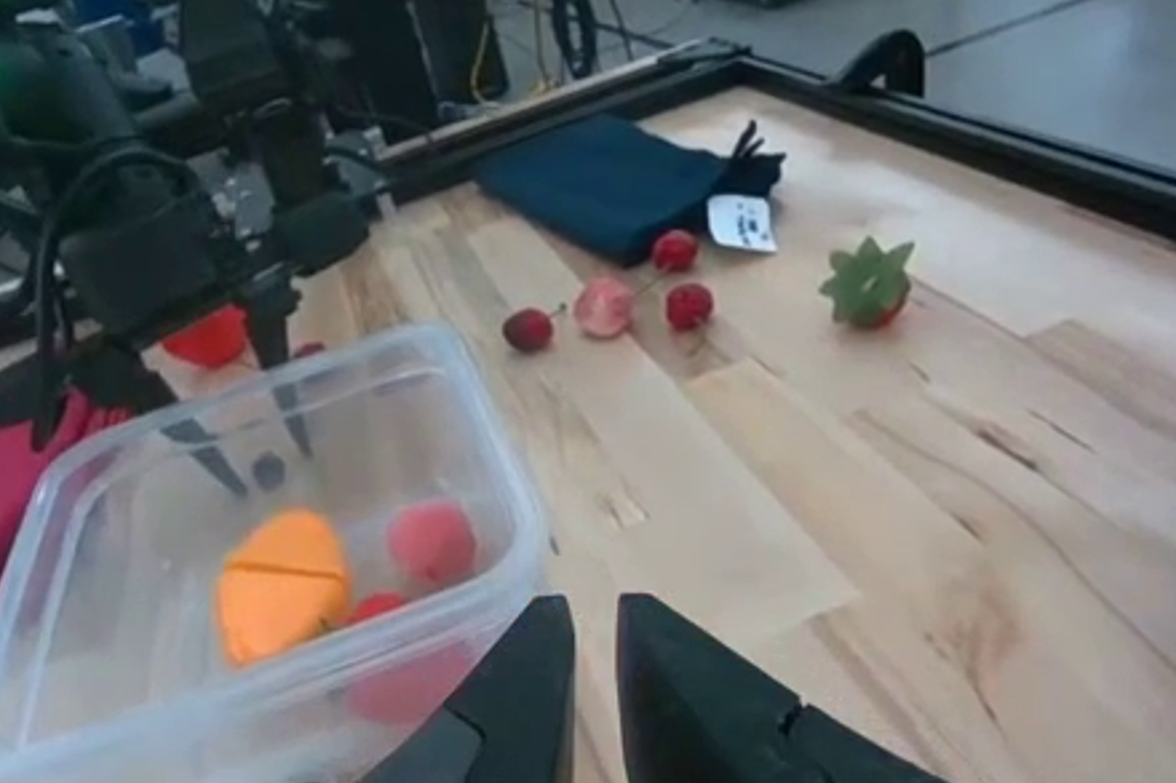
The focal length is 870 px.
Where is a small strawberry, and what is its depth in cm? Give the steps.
Position in the image: (867, 287)
Endpoints: (860, 327), (872, 239)
Size in the image = sqrt((872 - 860)**2 + (327 - 239)**2) = 89 px
Real size ~ 3.8 cm
Distance from the camera = focal length * real size / size in the image = 870 * 3.8 / 89 = 37.1 cm
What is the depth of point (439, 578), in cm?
31.9
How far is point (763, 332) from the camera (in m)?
0.411
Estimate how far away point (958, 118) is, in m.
0.513
